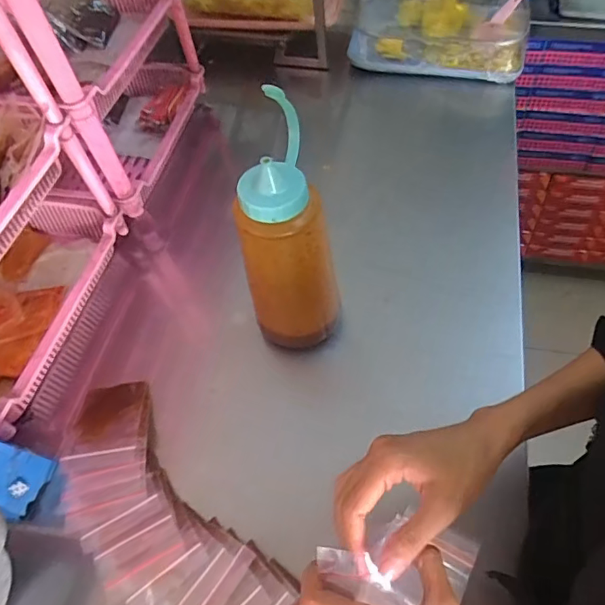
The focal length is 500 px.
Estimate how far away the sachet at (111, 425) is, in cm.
51.2
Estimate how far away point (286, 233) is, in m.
0.443
